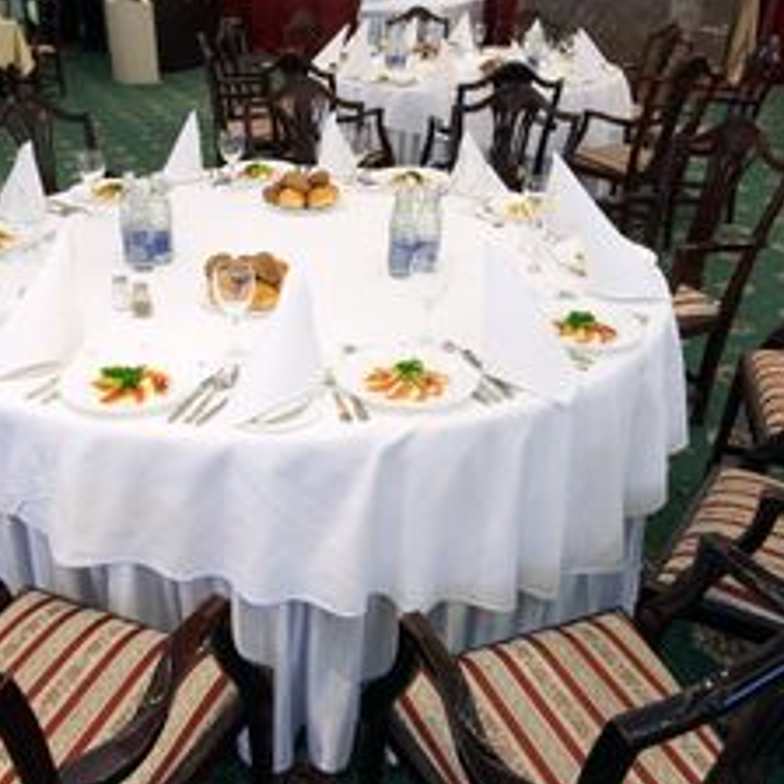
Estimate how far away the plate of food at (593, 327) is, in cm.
172.1
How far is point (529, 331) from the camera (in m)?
1.510
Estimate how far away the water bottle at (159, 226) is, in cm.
206.2
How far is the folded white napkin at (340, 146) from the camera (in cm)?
287.7
